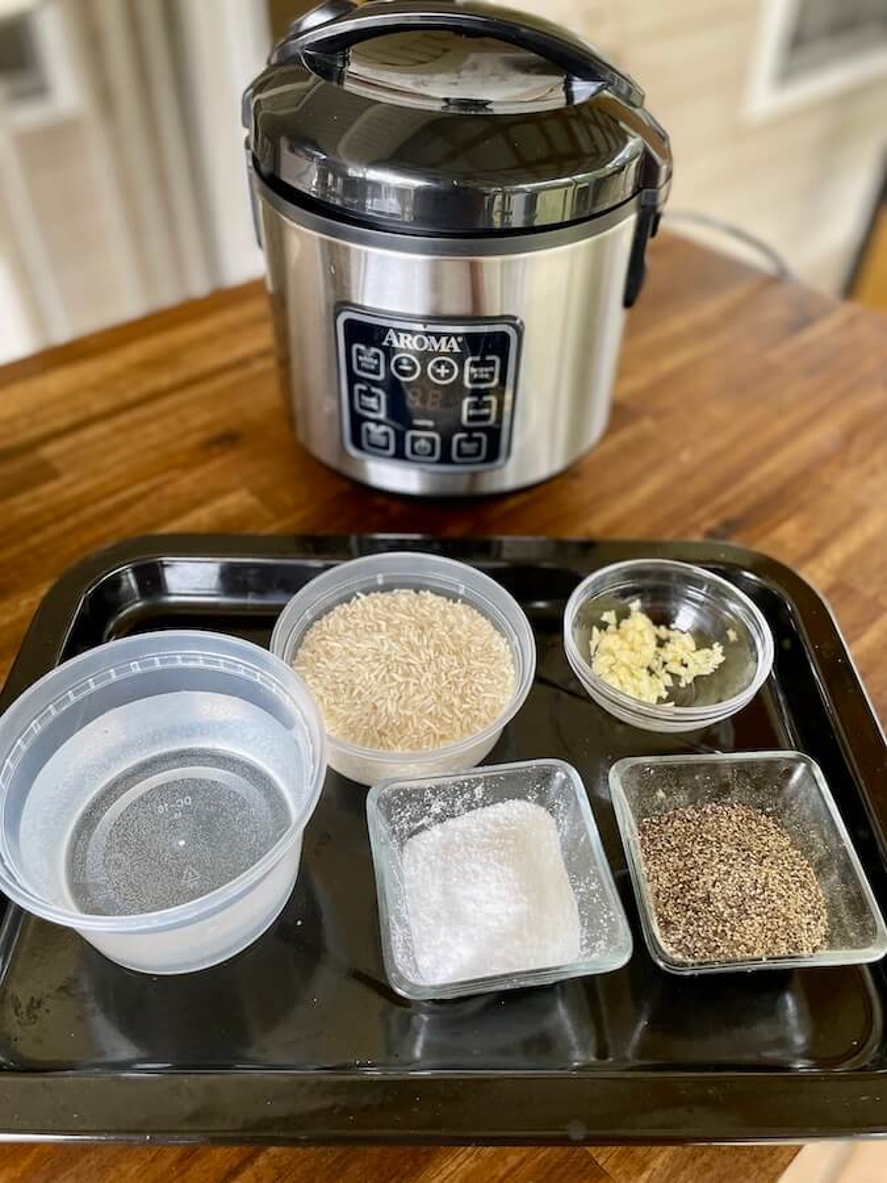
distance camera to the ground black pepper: 53 centimetres
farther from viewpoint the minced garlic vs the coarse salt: the minced garlic
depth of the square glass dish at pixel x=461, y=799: 55 centimetres
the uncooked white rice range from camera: 60 centimetres
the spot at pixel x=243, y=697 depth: 56 centimetres
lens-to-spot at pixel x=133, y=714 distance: 56 centimetres
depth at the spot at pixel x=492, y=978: 49 centimetres
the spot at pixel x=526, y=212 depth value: 55 centimetres
